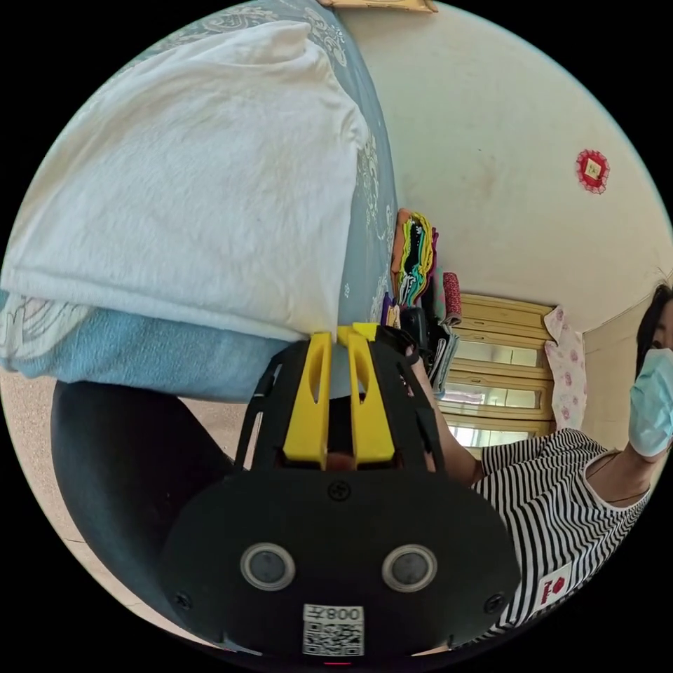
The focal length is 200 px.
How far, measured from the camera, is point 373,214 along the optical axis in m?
0.544

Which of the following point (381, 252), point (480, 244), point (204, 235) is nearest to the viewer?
point (204, 235)

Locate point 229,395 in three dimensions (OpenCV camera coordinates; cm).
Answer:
(-10.1, 4.9, 16.4)

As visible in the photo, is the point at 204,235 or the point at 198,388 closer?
the point at 204,235

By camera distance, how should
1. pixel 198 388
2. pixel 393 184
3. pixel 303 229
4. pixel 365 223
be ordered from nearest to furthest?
1. pixel 198 388
2. pixel 303 229
3. pixel 365 223
4. pixel 393 184

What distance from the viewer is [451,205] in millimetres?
966

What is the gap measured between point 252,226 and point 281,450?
150 mm

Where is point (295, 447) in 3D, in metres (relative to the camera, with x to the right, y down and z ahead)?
(-0.015, 0.037, 0.064)

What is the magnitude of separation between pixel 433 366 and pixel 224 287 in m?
1.285

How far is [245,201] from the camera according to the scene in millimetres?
116

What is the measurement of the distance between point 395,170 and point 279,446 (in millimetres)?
1332

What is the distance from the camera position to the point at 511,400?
4.996 ft

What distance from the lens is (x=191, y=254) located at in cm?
8.8

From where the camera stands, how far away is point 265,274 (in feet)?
0.488

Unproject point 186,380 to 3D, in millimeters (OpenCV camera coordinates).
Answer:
(-109, 27, 116)

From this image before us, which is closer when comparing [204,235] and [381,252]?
[204,235]

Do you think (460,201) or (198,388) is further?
(460,201)

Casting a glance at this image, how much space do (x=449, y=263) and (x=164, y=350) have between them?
196.8cm

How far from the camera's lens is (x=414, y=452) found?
0.200 feet

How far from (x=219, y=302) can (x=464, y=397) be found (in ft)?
7.442

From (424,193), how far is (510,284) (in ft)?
4.576

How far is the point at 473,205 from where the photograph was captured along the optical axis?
0.905m

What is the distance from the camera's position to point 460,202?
3.013ft
